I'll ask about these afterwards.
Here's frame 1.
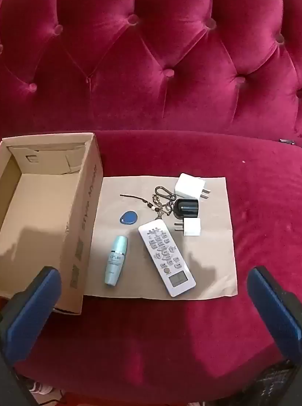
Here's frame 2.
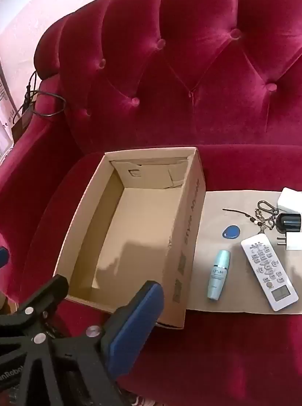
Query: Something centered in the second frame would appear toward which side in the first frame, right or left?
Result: Left.
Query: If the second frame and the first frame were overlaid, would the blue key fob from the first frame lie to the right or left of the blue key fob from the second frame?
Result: Left.
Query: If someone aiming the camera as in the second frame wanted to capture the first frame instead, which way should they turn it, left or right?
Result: Right.
